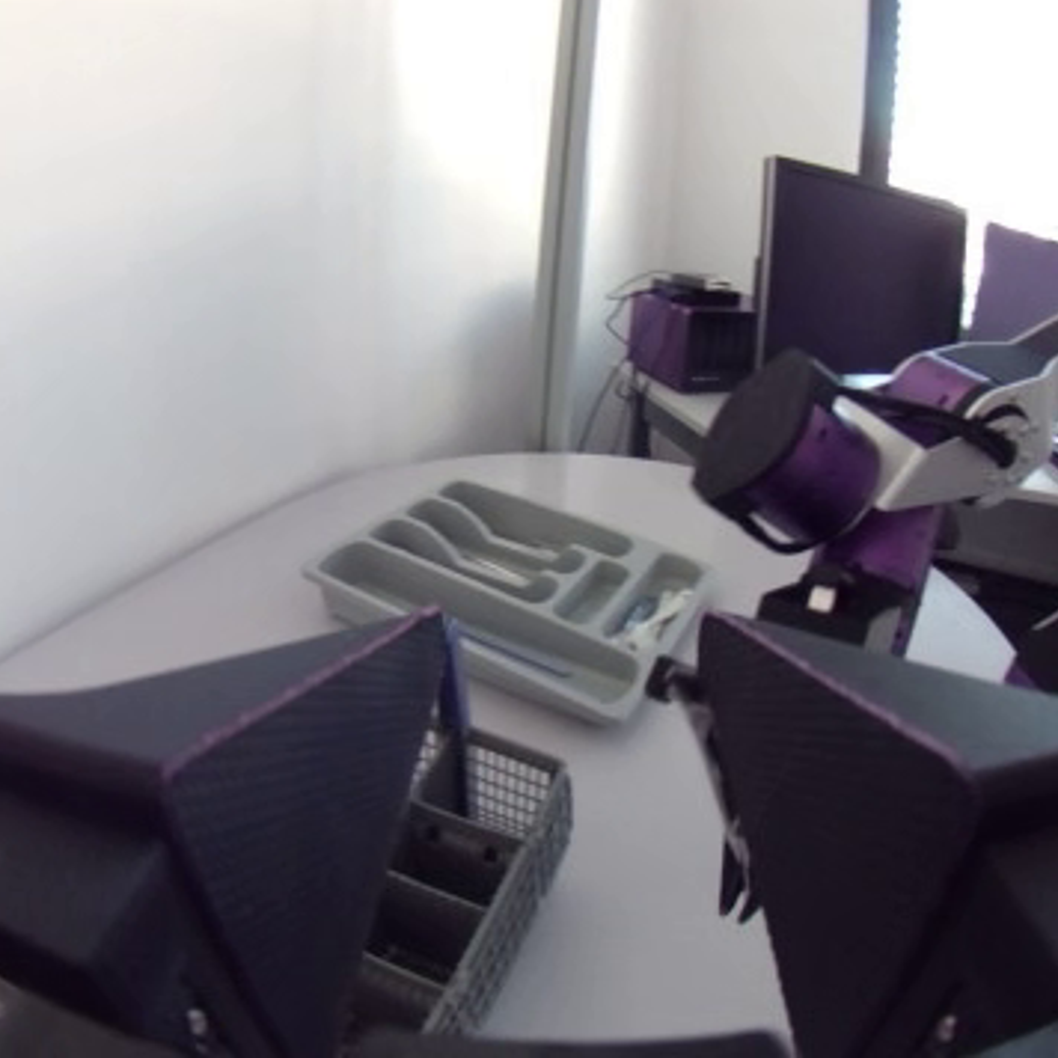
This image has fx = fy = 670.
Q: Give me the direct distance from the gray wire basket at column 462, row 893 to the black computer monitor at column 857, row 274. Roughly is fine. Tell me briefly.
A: My estimate is 140 centimetres.
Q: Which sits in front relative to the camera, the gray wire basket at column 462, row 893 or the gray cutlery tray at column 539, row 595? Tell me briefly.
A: Pretty sure it's the gray wire basket.
